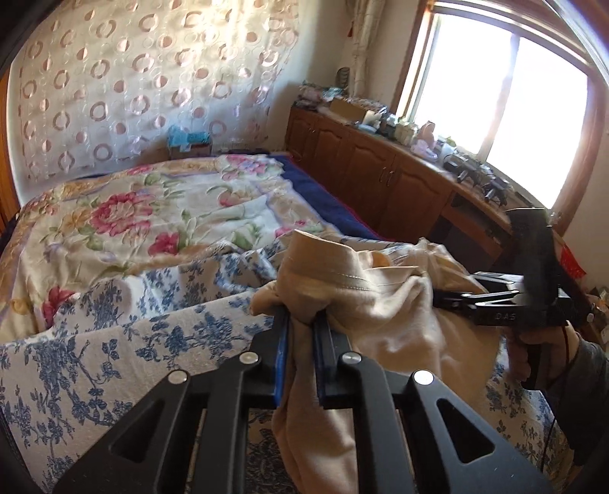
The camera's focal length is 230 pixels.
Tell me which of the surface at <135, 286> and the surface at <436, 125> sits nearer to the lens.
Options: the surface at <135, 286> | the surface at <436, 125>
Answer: the surface at <135, 286>
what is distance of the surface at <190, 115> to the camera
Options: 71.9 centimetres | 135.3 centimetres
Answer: 135.3 centimetres
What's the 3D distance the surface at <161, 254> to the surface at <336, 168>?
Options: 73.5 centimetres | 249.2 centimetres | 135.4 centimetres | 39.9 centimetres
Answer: 135.4 centimetres
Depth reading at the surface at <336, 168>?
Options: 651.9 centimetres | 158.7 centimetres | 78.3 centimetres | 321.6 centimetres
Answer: 158.7 centimetres
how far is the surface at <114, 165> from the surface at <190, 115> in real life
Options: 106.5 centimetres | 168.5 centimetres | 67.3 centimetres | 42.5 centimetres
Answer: 67.3 centimetres
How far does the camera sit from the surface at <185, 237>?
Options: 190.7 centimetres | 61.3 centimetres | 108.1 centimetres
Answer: 61.3 centimetres
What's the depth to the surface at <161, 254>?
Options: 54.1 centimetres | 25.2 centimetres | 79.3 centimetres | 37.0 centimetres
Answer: 54.1 centimetres
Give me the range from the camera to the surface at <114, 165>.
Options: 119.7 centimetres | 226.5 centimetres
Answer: 119.7 centimetres
